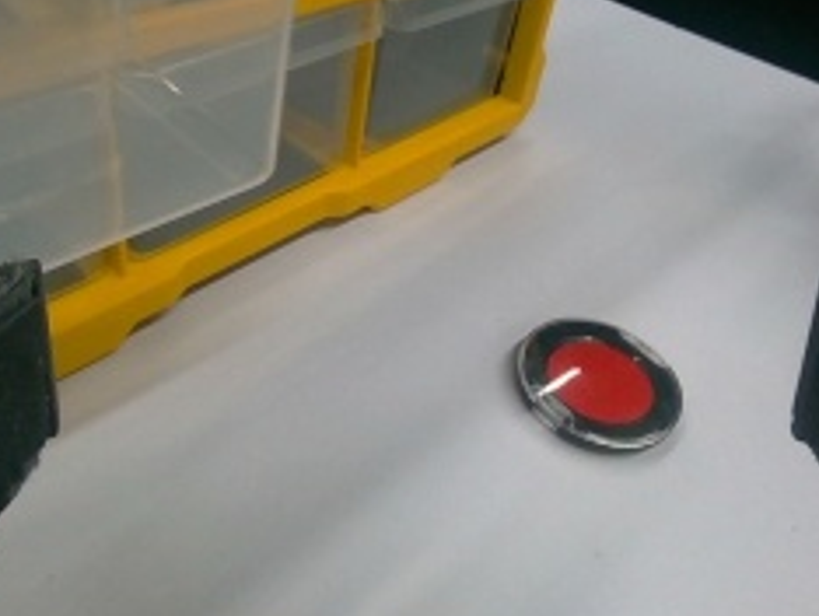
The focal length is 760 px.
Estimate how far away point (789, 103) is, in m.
0.52
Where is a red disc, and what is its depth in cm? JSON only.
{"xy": [600, 386], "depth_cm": 28.7}
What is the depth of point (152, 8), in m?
0.13
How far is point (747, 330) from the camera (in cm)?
33.6
